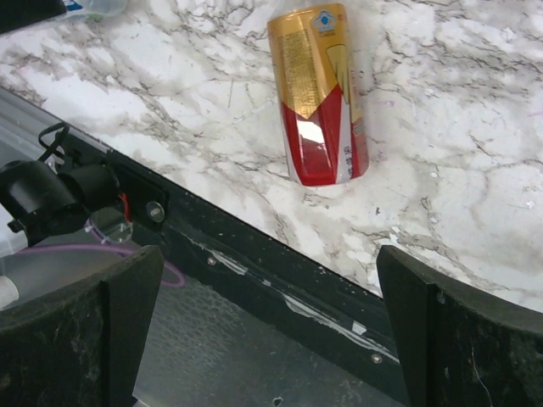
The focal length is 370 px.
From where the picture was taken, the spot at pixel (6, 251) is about 14.9 in away.
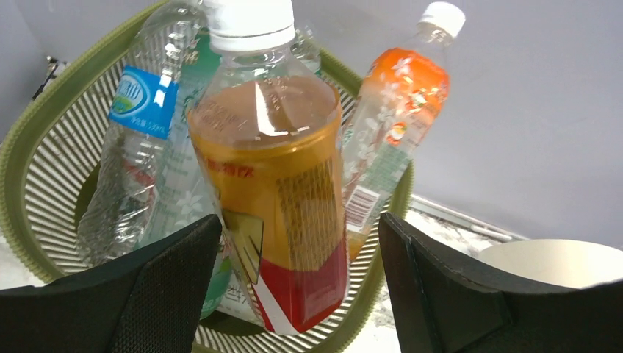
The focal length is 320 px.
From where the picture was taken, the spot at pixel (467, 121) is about 16.6 in away.
